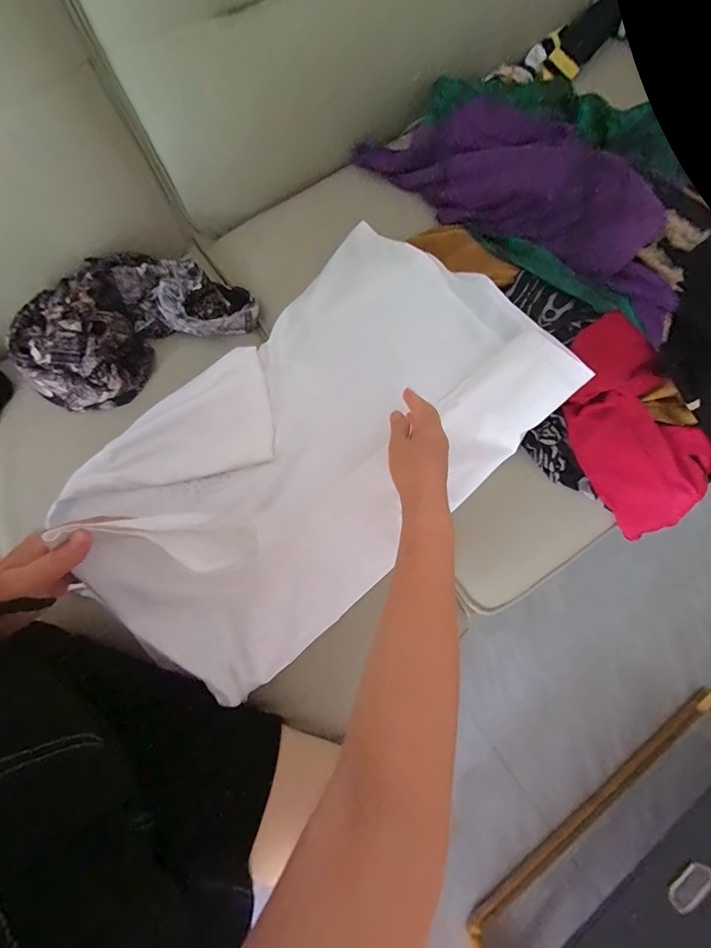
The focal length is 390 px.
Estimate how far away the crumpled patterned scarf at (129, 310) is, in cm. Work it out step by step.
Endpoints: (47, 400), (242, 288)
Actual size ~ 29.5 cm
Size in pixels = sqrt((242 - 47)**2 + (400 - 288)**2) = 225 px
Distance = focal length * actual size / size in pixels = 390 * 29.5 / 225 = 51.1 cm
